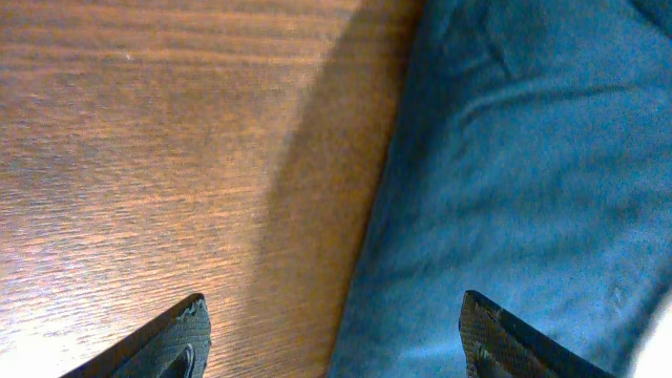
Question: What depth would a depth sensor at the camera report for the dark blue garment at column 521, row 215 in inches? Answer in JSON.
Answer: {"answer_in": 7.6}

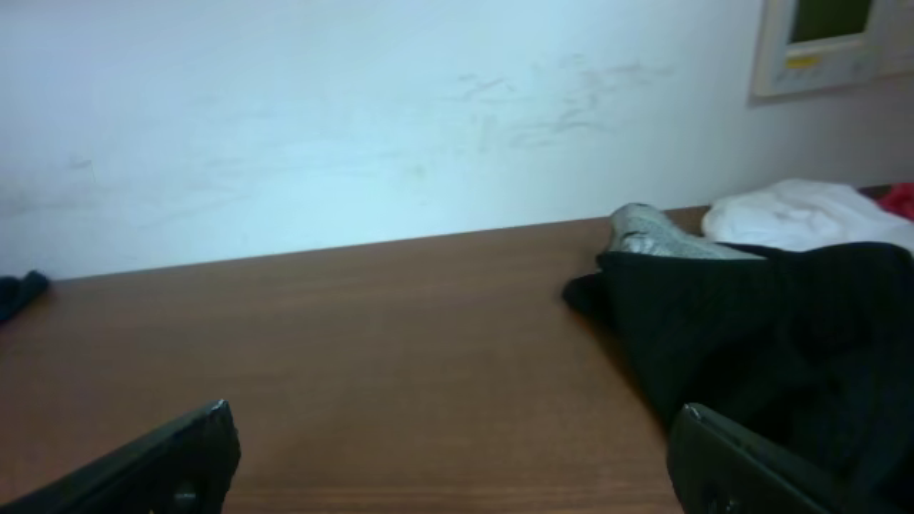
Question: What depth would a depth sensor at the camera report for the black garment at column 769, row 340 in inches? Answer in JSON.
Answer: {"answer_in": 12.4}

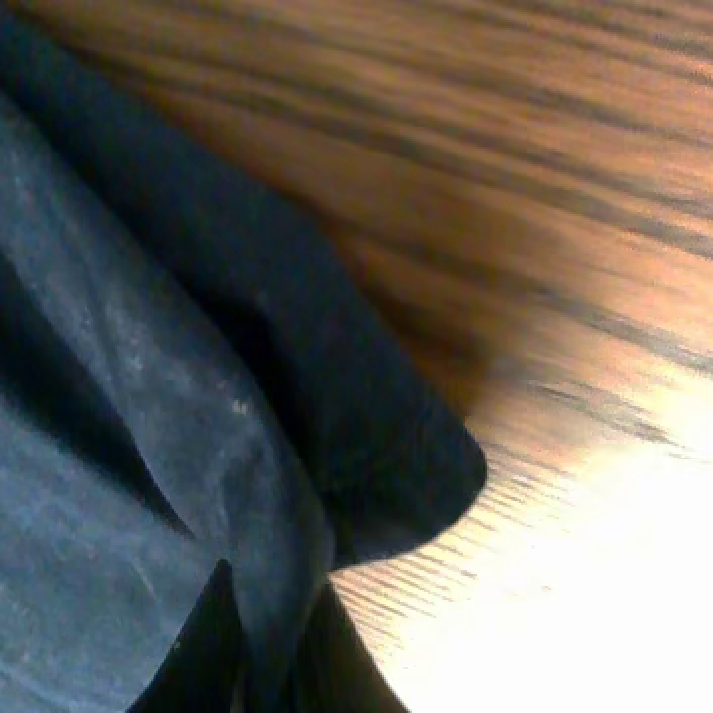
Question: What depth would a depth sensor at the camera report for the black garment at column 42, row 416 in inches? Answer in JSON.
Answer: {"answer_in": 4.0}

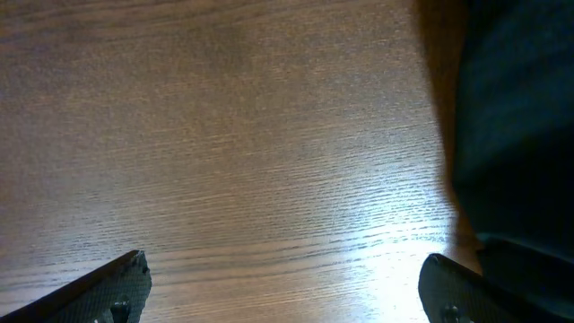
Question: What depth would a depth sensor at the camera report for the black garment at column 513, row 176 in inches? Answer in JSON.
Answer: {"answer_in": 6.4}

